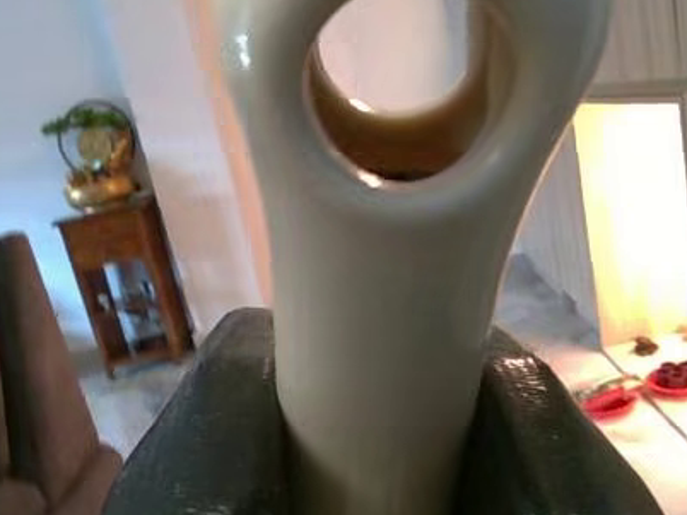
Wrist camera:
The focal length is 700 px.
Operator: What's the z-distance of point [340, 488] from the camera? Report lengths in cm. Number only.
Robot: 7.0
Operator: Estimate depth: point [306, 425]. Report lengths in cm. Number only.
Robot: 6.7
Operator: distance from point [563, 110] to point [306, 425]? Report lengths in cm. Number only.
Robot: 3.8
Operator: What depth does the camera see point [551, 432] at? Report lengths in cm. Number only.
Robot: 6.7
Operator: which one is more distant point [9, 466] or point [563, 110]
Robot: point [9, 466]
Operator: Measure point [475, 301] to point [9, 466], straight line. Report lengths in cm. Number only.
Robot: 93.6
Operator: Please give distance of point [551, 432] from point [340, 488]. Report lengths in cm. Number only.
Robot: 2.1
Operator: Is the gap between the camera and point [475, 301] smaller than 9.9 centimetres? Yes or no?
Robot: Yes
